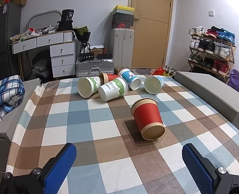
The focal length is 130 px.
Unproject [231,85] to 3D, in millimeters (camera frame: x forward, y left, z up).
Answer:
(944, -1200, 168)

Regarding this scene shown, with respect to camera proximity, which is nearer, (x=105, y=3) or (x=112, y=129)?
(x=112, y=129)

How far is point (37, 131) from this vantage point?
26.5 centimetres

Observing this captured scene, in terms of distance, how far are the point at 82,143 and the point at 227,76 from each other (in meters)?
1.57

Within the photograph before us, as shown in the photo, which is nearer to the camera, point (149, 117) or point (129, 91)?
point (149, 117)

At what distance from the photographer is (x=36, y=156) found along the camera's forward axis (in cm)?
20.1

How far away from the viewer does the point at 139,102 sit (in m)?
0.29

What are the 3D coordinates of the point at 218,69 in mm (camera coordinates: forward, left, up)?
(1109, -1140, 362)

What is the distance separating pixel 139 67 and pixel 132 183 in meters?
2.34

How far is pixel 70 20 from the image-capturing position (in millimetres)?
1366

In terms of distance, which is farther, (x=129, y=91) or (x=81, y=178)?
(x=129, y=91)

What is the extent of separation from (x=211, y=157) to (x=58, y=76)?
182.2cm

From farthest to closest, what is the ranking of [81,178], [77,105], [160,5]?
1. [160,5]
2. [77,105]
3. [81,178]

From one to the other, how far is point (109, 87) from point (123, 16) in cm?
162.1

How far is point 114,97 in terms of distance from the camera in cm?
41.0

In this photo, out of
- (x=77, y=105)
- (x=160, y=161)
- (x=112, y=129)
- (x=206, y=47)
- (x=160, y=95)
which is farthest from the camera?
(x=206, y=47)

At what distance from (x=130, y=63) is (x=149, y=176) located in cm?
174.0

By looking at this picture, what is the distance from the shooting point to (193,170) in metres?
0.07

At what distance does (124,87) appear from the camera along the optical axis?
413 mm

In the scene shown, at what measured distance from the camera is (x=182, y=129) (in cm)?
30.0

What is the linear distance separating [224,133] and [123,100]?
0.36 m

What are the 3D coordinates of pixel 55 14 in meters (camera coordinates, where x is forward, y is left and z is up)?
(1.459, 1.027, 1.308)

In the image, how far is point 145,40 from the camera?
213.6 cm
